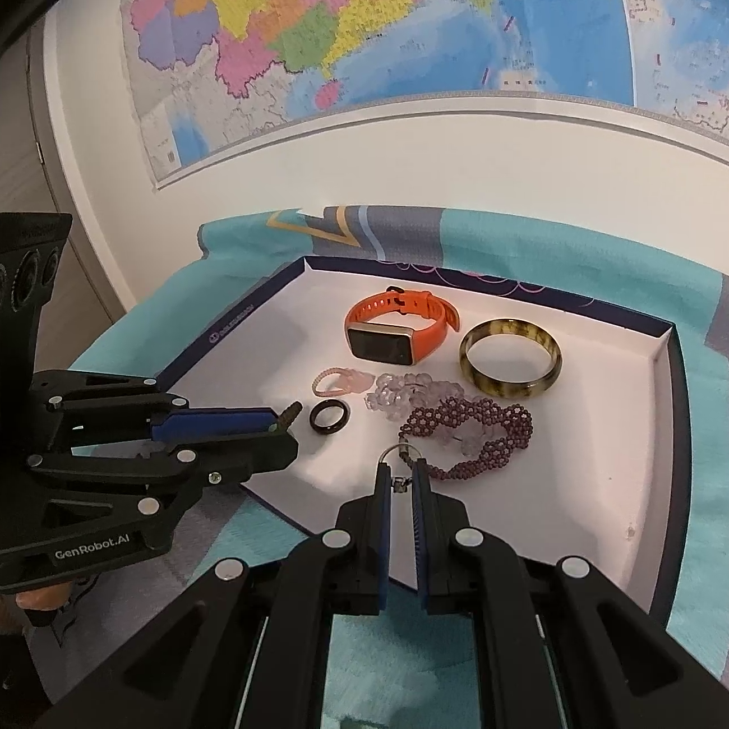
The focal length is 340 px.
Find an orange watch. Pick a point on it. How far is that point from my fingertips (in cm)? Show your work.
Where the fingertips would meet: pixel (401, 482), depth ≈ 12.9 cm
Orange watch: pixel (379, 342), depth ≈ 20.0 cm
Forward = object depth − fingertip depth = 20.0 − 12.9 = 7.1 cm
Right of the fingertips ≈ -1.2 cm
Down from the fingertips ≈ -6.3 cm
Distance = √(forward² + right² + down²) = √(7.1² + (-1.2)² + (-6.3)²) = 9.6 cm
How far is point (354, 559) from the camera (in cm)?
7.6
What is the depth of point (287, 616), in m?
0.05
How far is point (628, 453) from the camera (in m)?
0.14
